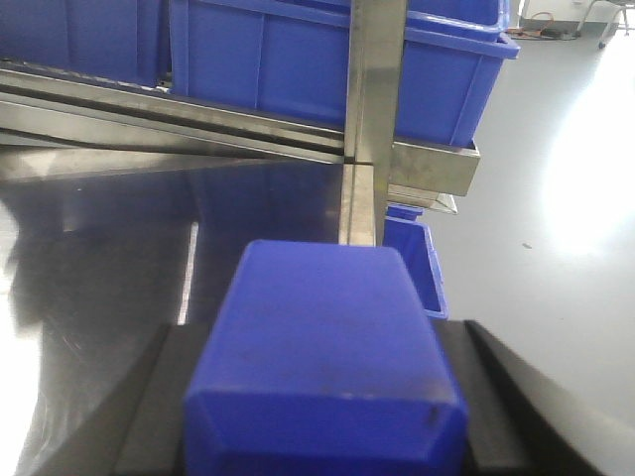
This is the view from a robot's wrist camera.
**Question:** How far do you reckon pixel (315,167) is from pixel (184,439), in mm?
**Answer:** about 586 mm

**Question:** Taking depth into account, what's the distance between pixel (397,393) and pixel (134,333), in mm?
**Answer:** about 359 mm

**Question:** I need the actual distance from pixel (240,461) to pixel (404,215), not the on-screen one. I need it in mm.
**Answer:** about 1250 mm

